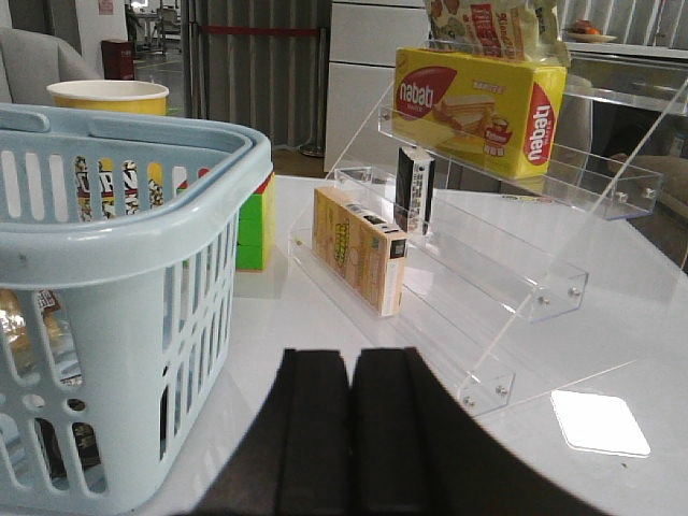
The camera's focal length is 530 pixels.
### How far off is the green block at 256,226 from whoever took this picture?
554 millimeters from the camera.

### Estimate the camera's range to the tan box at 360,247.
508 millimeters from the camera.

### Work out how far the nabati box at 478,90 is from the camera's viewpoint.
It's about 465 millimeters away.

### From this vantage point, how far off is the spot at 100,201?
408 millimeters or so.

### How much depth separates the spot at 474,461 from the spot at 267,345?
The spot at 267,345 is 383 millimeters farther back.

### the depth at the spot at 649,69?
It's roughly 404 millimeters from the lens.

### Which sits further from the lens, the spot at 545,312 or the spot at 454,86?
The spot at 454,86 lies farther out.

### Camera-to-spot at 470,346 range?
The spot at 470,346 sits about 471 millimeters away.

